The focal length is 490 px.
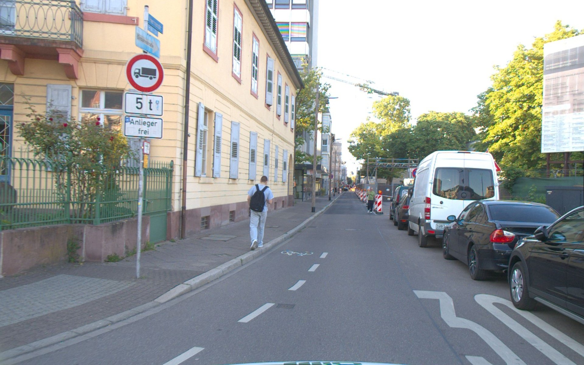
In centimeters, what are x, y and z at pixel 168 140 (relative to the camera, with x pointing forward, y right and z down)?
(1266, -330, -97)

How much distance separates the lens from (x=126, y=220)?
9782 millimetres

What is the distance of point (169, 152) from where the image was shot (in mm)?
12642

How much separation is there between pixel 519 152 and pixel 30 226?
47432mm

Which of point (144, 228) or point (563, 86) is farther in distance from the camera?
point (563, 86)

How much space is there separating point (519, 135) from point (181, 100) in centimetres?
4471

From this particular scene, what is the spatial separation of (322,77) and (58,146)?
34.4m

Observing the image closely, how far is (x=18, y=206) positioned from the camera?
7623 millimetres

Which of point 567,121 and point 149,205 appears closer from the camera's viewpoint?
point 149,205

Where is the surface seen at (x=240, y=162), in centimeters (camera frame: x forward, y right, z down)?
(1986, -230, -66)

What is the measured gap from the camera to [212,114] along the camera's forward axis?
15879mm

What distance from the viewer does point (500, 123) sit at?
168 ft

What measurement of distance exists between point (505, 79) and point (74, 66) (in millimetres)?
45475

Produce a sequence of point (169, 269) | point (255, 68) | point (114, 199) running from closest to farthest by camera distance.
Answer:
1. point (169, 269)
2. point (114, 199)
3. point (255, 68)

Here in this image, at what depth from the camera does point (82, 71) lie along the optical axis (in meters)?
12.2

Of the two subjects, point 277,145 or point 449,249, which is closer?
point 449,249

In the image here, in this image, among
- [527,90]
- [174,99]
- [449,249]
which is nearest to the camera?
[449,249]

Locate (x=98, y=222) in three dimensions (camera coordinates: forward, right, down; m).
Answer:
(8.92, -3.60, 0.75)

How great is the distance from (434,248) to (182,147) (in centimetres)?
718

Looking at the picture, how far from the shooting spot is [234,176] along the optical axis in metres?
18.5

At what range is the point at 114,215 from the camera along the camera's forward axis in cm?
957

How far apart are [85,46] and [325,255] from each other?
769cm

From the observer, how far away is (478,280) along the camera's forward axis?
8466 mm
